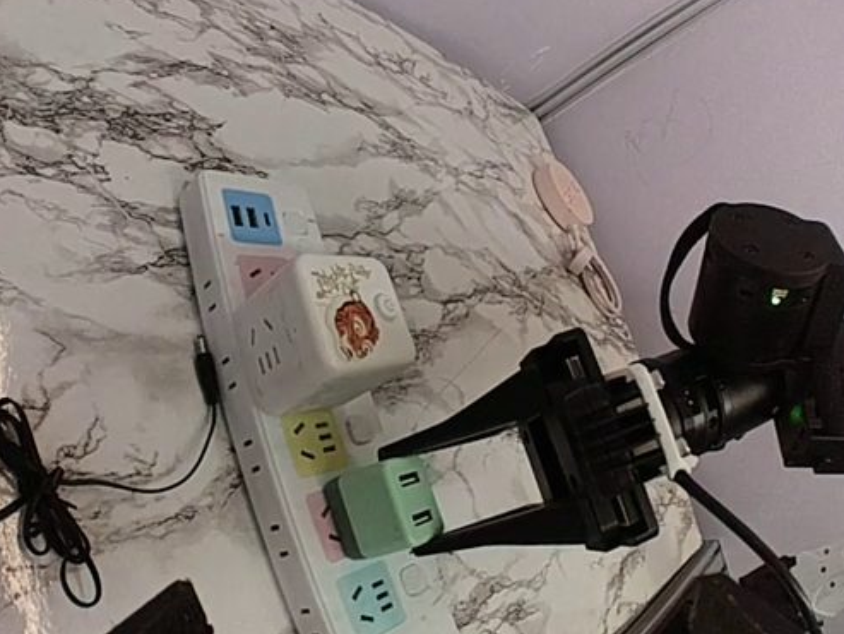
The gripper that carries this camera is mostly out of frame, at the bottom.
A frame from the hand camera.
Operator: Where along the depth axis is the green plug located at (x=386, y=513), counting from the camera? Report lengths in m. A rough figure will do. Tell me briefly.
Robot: Estimated at 0.24 m.
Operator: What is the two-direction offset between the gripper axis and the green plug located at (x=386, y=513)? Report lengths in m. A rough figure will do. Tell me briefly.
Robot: Go 0.03 m to the left and 0.09 m down.
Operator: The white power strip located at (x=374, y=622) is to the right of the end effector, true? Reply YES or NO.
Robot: NO.
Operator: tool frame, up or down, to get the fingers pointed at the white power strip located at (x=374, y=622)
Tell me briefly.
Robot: Move down.
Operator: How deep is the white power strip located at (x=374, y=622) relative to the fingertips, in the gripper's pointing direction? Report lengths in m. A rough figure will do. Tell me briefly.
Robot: Around 0.10 m to go.
